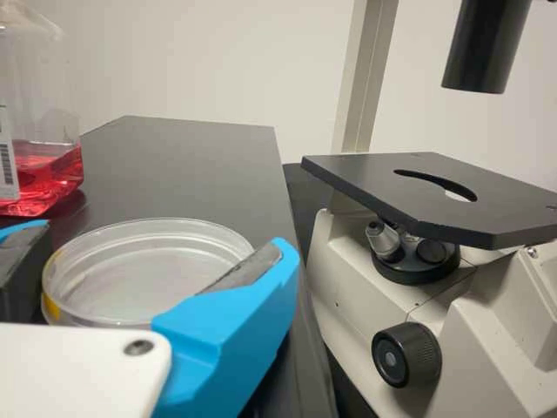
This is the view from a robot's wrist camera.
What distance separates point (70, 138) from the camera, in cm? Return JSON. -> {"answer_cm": 29}
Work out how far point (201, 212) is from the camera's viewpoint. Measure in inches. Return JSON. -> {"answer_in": 11}
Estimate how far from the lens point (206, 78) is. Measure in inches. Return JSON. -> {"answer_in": 41}
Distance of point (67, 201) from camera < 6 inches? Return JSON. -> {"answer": false}
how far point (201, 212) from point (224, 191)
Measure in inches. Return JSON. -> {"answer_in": 2}
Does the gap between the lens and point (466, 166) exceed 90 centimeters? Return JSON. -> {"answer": false}
